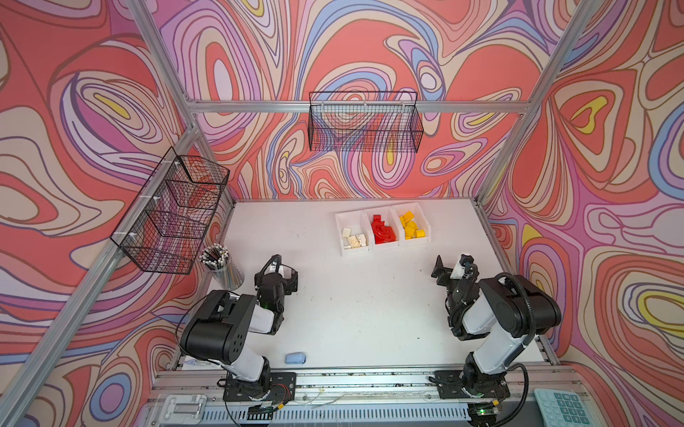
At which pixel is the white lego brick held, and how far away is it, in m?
(354, 242), 1.064 m
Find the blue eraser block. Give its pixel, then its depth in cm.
(290, 358), 78.3 cm
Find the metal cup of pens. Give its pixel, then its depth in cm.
(216, 258), 85.4 cm
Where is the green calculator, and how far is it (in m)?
(557, 407), 0.699 m
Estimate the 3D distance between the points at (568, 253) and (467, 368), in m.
0.468
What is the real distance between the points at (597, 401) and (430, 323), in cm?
45.6
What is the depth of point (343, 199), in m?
1.294
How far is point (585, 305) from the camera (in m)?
0.728
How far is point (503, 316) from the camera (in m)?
0.515
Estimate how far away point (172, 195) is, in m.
0.804
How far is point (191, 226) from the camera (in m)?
0.730
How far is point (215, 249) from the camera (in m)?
0.841
